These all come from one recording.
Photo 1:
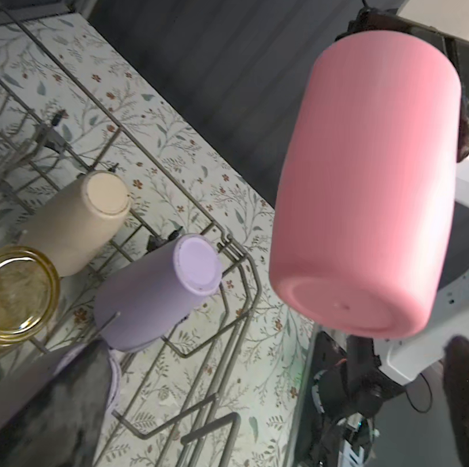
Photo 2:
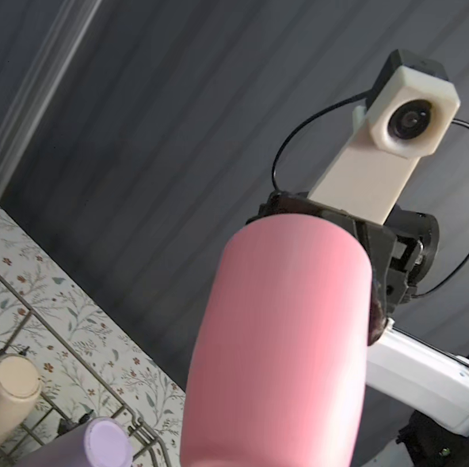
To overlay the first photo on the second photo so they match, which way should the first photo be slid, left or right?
Left.
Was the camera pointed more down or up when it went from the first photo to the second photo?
Up.
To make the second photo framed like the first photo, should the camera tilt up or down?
Down.
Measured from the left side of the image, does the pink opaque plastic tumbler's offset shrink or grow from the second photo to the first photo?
Grow.
